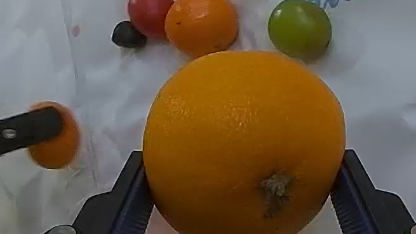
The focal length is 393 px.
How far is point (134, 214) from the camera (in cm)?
9.0
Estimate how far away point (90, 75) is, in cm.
29.7
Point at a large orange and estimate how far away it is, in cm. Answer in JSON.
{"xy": [243, 149], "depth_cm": 9.2}
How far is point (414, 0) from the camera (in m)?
0.178
